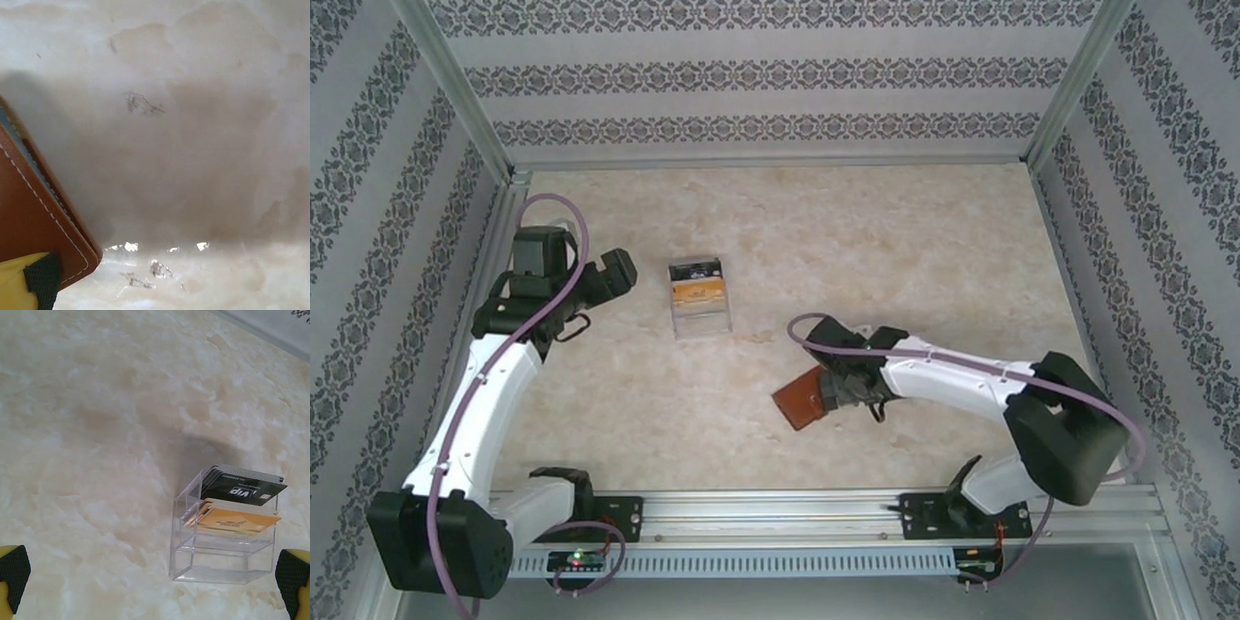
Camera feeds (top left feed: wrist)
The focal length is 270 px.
### am I lined up on the card holder at (x=10, y=202) to within 1 in
no

